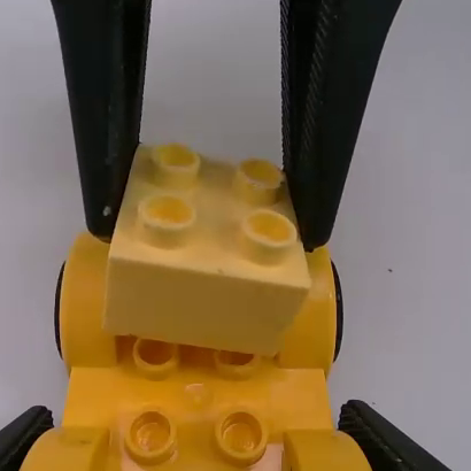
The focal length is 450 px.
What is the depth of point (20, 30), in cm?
22.3
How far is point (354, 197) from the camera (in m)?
0.151
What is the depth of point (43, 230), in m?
0.141
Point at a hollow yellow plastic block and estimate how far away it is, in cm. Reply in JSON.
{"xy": [208, 270], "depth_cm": 7.0}
